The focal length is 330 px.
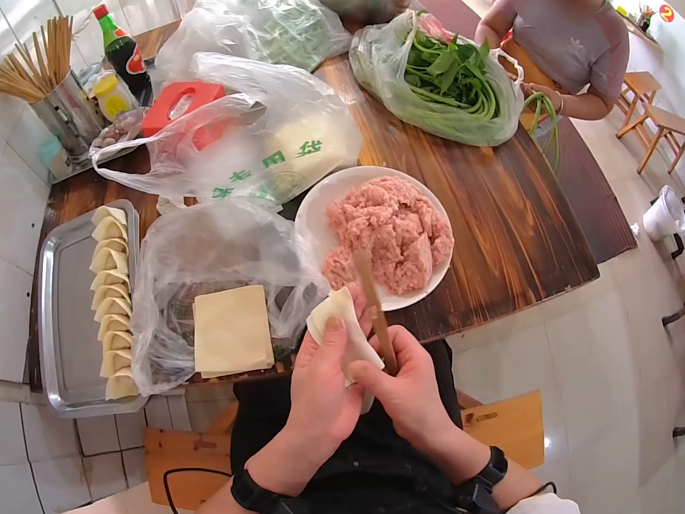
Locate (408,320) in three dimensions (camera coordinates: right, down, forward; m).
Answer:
(0.082, 0.078, 0.395)

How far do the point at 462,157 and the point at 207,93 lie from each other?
432 mm

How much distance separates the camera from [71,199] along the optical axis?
0.449 m

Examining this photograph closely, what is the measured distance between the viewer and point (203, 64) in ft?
0.655

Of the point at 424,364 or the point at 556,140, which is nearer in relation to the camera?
the point at 424,364

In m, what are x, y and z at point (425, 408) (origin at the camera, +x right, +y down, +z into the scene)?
(0.079, 0.142, 0.278)

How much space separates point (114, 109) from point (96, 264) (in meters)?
0.357

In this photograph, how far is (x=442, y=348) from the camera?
28.16 inches

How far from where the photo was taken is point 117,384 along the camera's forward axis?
0.309m

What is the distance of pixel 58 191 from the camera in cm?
45.6

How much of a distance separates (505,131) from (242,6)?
0.621 m

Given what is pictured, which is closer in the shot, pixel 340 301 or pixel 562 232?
pixel 340 301

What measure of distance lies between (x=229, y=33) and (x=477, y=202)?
49.2 cm

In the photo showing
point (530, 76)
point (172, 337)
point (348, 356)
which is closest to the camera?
point (348, 356)

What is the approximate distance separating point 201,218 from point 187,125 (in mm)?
135

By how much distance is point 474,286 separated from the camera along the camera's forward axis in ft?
1.351

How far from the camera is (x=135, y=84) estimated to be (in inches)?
21.54

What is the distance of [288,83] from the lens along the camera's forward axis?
27.6 cm

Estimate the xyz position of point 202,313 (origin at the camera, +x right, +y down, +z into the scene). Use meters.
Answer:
(-0.170, 0.070, 0.368)

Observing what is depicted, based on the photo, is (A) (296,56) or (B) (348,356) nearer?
(B) (348,356)

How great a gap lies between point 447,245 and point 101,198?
1.846ft

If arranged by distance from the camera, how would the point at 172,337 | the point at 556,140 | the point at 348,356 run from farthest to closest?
the point at 556,140, the point at 172,337, the point at 348,356

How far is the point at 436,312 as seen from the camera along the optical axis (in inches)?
15.60
